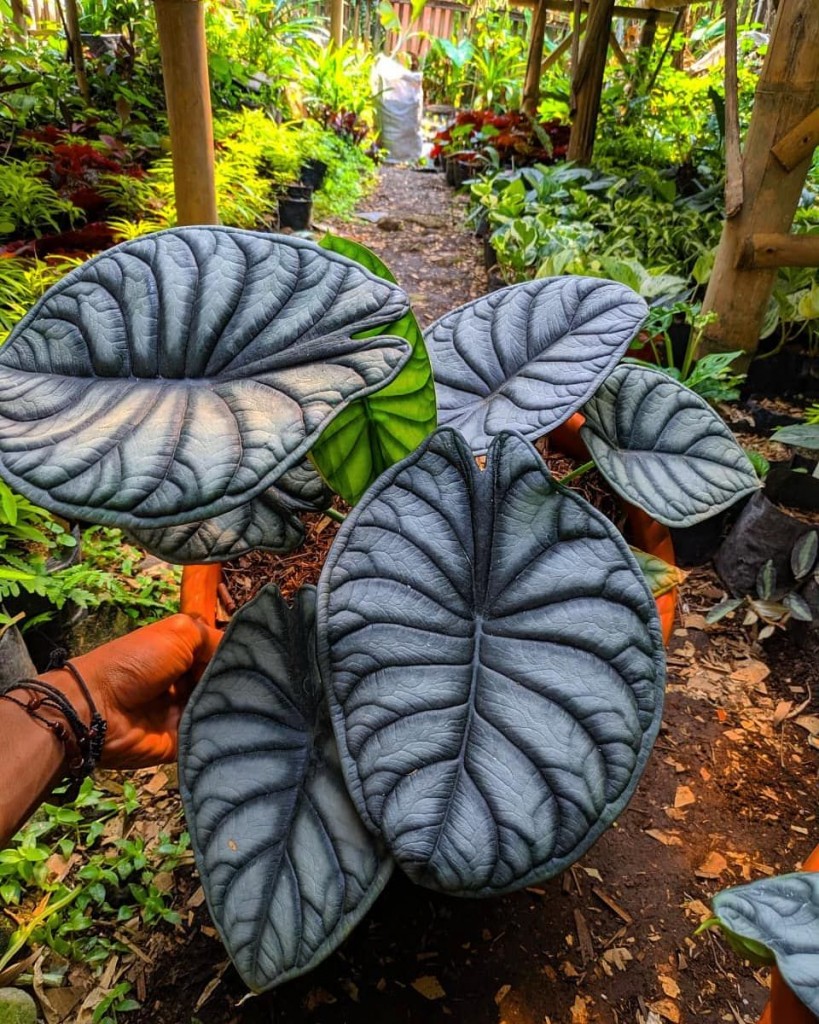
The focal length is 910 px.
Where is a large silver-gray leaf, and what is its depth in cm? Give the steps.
Location: (485, 666)
Edges: (461, 436), (510, 891)
Size in pixels = sqrt((510 - 461)^2 + (891 - 436)^2) = 458 px
Physical size ≈ 21.8 cm
Distance from the camera = focal length * physical size / size in pixels = 910 * 21.8 / 458 = 43.3 cm
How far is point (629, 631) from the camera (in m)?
0.434
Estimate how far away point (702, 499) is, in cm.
53.6
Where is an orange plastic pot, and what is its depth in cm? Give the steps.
Location: (635, 517)
Edges: (567, 421), (672, 632)
Size in pixels = sqrt((672 - 567)^2 + (632 - 421)^2) = 236 px
Physical size ≈ 16.8 cm
Distance from the camera = focal length * physical size / size in pixels = 910 * 16.8 / 236 = 64.8 cm
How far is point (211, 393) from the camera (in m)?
0.425
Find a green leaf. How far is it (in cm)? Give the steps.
Location: (380, 411)
Edges: (353, 503), (386, 267)
Size in pixels = sqrt((386 - 353)^2 + (503 - 267)^2) = 238 px
Physical size ≈ 13.7 cm
Distance from the camera = focal length * physical size / size in pixels = 910 * 13.7 / 238 = 52.4 cm
